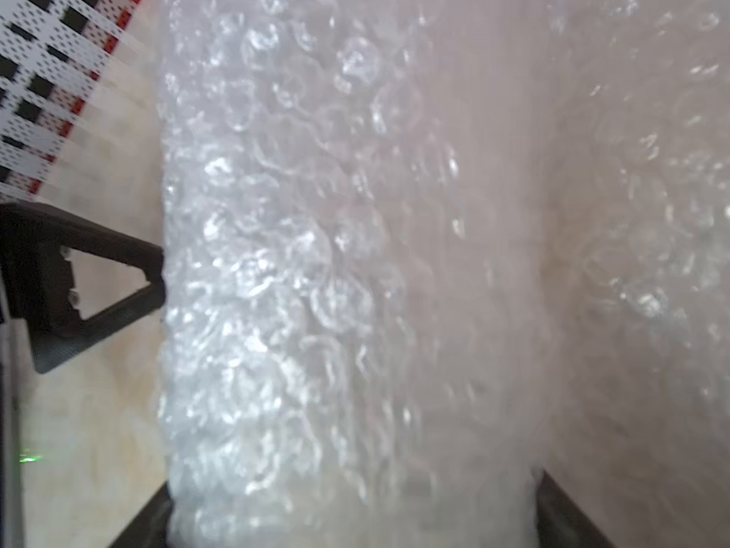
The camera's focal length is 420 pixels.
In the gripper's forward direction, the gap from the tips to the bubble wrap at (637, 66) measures 6.2 cm.
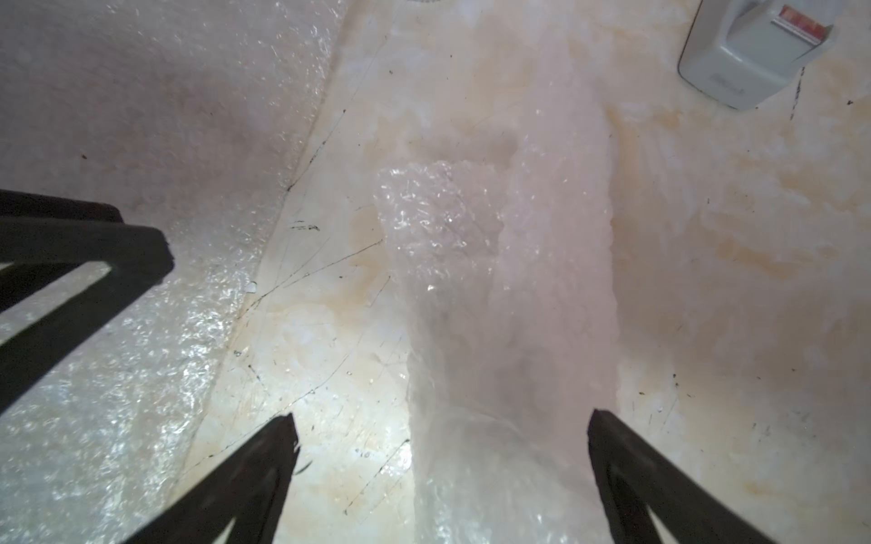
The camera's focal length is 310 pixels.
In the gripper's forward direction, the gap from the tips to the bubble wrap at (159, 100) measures 13.6 cm.
